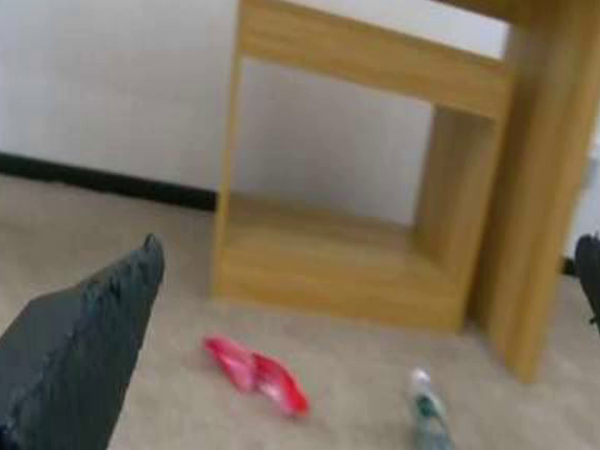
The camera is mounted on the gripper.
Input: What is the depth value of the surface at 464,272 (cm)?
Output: 115.3 centimeters
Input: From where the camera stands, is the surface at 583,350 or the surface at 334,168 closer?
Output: The surface at 583,350
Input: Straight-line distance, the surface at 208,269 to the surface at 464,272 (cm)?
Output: 60.3 centimeters
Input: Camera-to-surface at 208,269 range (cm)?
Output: 121.7 centimeters
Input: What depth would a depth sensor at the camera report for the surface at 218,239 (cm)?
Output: 108.3 centimeters
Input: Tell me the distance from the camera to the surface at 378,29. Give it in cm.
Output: 102.1 centimeters
